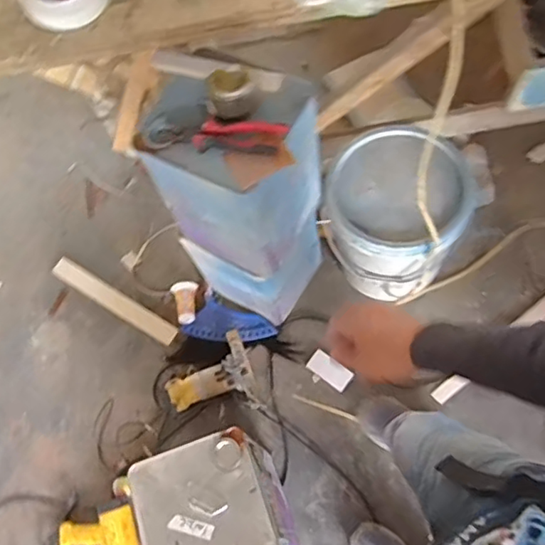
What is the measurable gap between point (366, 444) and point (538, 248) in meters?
0.642

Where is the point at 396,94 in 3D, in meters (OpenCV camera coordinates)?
(0.361, -0.516, 1.664)

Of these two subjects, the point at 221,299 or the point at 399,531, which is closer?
the point at 399,531

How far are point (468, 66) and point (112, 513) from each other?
55.91 inches

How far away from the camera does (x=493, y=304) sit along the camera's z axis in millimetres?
1430

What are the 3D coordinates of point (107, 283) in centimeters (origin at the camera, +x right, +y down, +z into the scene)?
(-45.0, 3.0, 156.0)

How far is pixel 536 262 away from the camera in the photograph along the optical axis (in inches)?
55.97

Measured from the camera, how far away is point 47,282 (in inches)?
63.82

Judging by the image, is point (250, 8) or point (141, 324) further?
point (141, 324)

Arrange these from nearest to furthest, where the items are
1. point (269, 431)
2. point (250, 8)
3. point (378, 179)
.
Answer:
1. point (250, 8)
2. point (378, 179)
3. point (269, 431)

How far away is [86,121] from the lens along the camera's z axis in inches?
68.31

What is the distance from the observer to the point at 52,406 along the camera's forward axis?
4.910 feet

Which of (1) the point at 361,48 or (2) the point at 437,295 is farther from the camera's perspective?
(1) the point at 361,48

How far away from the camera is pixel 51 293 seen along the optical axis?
1.610 meters

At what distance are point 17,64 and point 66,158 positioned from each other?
38.35 inches

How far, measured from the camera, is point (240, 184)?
87.9 centimetres

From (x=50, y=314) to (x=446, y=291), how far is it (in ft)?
3.471

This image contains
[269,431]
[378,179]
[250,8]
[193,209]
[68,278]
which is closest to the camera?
[250,8]

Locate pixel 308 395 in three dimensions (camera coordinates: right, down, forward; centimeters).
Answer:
(8.8, 30.0, 139.8)

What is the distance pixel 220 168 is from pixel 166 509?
615mm

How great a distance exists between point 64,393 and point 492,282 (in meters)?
1.136

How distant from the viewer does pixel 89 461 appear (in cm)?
143.2

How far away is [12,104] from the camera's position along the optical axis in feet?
5.629
